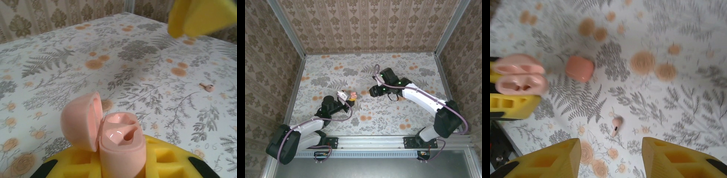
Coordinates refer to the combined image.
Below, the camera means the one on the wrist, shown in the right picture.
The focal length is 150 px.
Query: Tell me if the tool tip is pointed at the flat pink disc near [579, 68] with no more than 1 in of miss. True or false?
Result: false
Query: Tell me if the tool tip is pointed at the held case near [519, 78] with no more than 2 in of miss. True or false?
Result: false
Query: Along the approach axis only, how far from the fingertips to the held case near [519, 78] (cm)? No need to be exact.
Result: 7 cm in the pointing direction.
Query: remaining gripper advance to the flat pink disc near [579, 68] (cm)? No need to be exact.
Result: Roughly 19 cm ahead of the tips.
